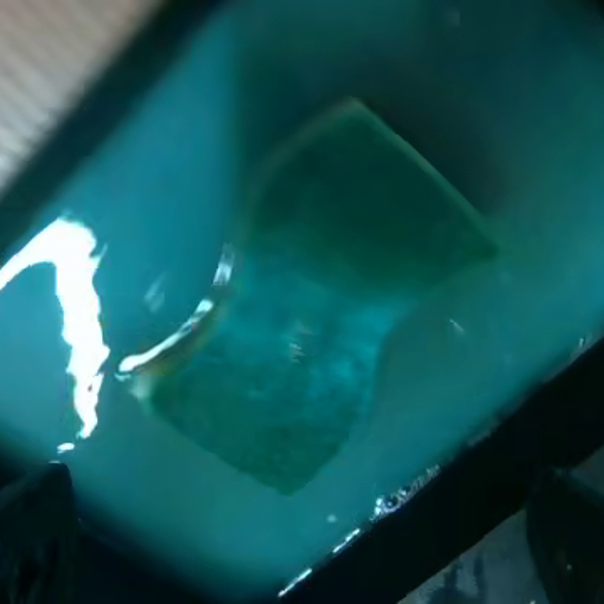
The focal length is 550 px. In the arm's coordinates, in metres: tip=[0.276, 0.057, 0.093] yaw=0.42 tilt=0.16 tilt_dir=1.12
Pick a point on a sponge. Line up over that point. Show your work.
Sponge: pixel (316, 317)
Going straight down, the gripper lands at: (267, 316)
Error right in the picture ~ 0.016 m
Error up in the picture ~ -0.001 m
Picture right, in the arm's axes = (cos(yaw), sin(yaw)) = (cos(0.42), sin(0.42)) = (0.913, 0.408)
Picture up, in the arm's axes = (-sin(yaw), cos(yaw)) = (-0.408, 0.913)
Move = error right * picture right + error up * picture up = 0.016 * (0.913, 0.408) + (-0.001) * (-0.408, 0.913) = (0.015, 0.006) m
Goal = tip + move = (0.276, 0.057) + (0.015, 0.006) = (0.291, 0.063) m
Distance to move = sqrt(0.015**2 + 0.006**2) = 0.016 m
Lined up before moving (within 0.02 m)? 0.016 < 0.02, so yes
